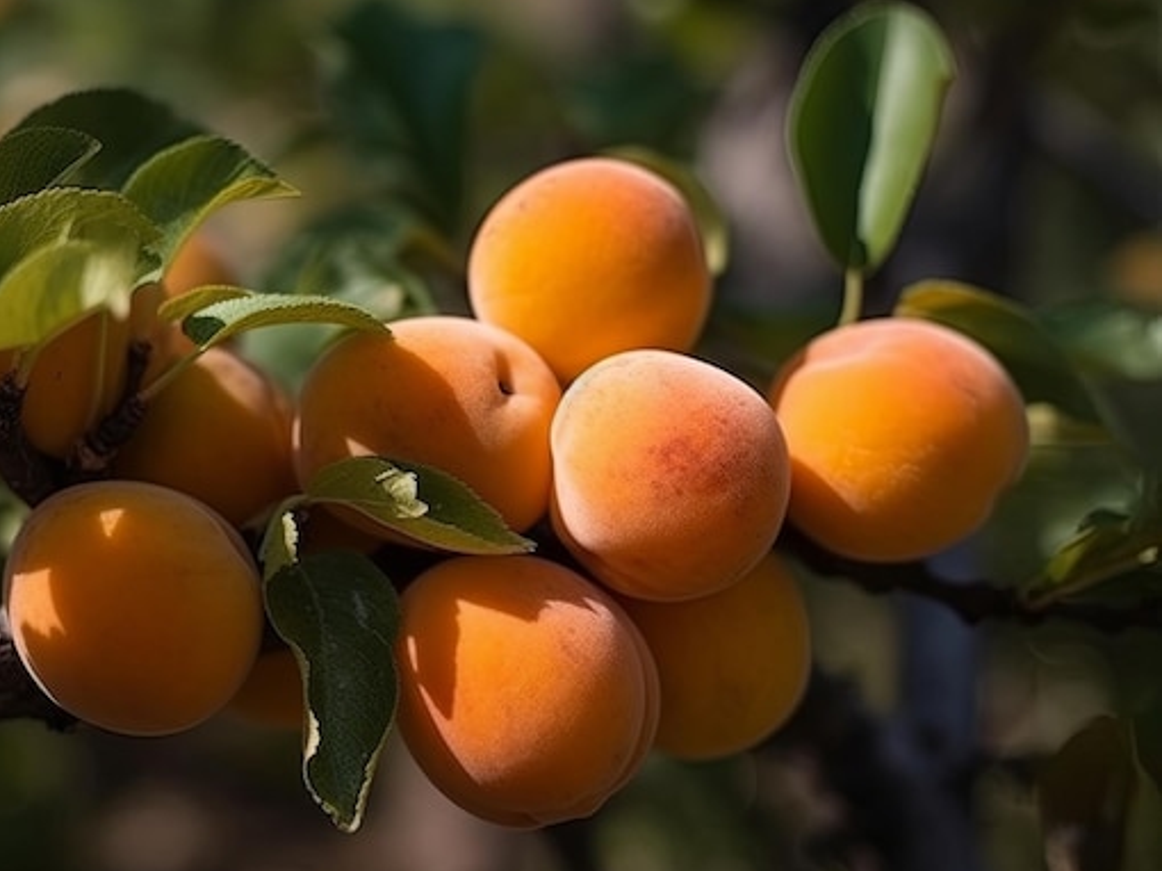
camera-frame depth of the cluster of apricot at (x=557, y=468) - 492mm.
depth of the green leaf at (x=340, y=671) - 470mm.
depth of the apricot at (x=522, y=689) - 470mm.
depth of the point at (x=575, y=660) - 471mm.
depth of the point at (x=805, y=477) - 517mm.
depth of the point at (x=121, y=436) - 500mm.
